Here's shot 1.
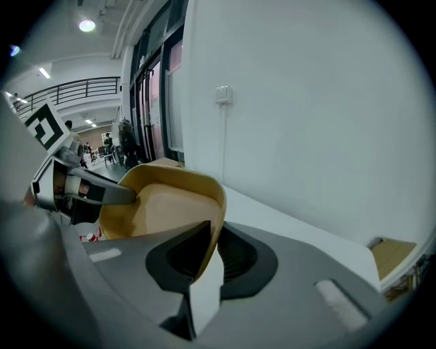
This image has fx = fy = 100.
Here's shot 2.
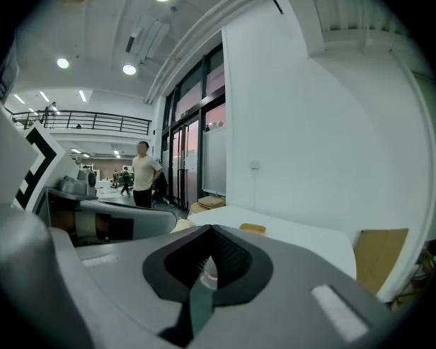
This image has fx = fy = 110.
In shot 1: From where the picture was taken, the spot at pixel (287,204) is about 42.3 centimeters away.
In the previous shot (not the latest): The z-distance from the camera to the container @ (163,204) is 14.8 centimeters.
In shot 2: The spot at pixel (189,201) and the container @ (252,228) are 215.6 centimeters apart.
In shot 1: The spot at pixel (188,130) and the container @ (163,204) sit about 66.2 centimeters from each other.
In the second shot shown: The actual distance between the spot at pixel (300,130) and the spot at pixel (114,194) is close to 626.3 centimeters.
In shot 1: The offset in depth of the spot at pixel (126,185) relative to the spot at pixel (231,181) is -47.0 centimeters.
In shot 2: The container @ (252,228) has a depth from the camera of 66.2 centimeters.
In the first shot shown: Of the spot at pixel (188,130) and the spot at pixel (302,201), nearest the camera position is the spot at pixel (302,201).
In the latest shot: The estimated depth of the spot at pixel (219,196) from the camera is 190.8 centimeters.
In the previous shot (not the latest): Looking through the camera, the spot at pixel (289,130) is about 34.4 centimeters away.
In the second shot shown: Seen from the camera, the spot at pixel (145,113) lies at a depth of 407.6 centimeters.
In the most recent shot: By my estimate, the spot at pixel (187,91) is 272.9 centimeters from the camera.
